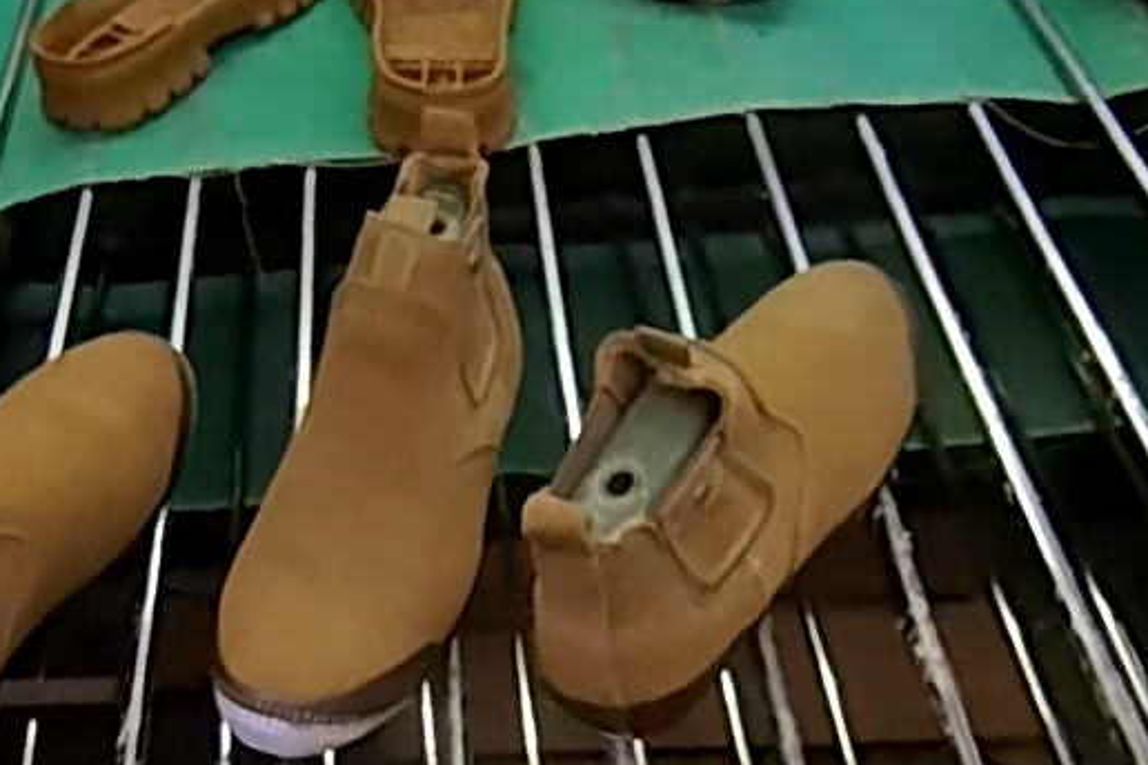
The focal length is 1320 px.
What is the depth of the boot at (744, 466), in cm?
56.4
